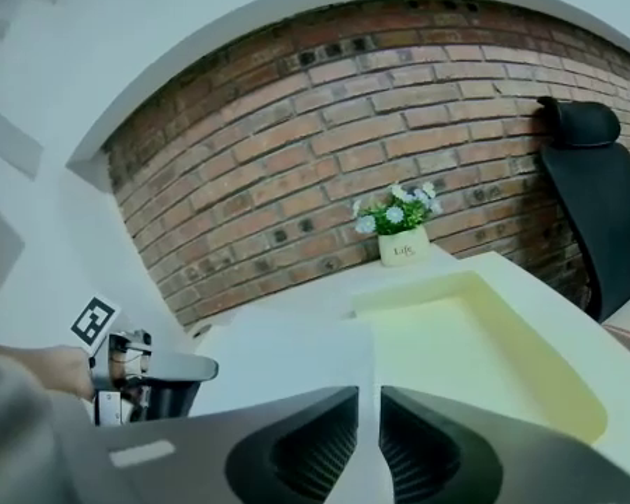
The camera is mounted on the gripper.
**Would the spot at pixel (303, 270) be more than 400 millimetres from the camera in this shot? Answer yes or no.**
yes

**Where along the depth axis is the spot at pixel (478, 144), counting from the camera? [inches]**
17.4 inches

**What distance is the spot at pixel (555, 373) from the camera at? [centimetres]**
7.2 centimetres

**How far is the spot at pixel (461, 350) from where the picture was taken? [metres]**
0.182 metres

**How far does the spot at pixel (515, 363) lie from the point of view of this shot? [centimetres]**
12.2 centimetres

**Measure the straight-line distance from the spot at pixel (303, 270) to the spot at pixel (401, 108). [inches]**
19.8 inches

